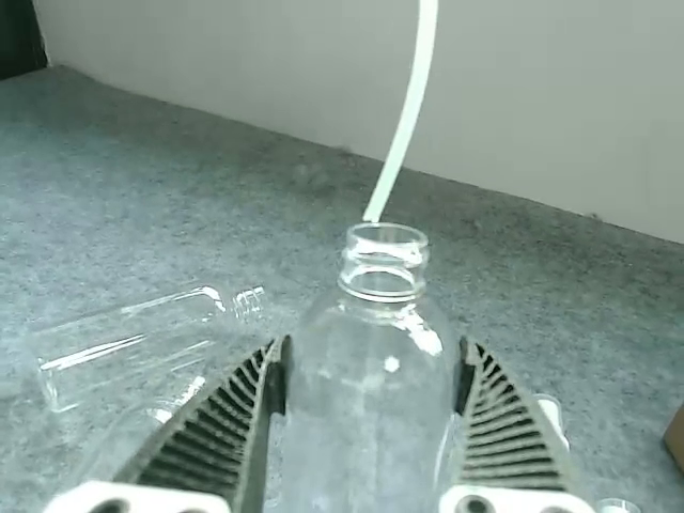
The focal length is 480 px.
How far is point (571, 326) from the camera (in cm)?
30.4
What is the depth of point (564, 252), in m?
0.371
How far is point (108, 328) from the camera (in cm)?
27.4
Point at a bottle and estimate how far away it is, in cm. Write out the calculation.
Pixel: (371, 366)
Endpoints: (289, 364), (453, 375)
Span in the image = √((453 − 289)² + (375 − 364)²) = 164 px
True span ≈ 3.9 cm
Depth = focal length × true span / span in the image = 480 × 3.9 / 164 = 11.4 cm
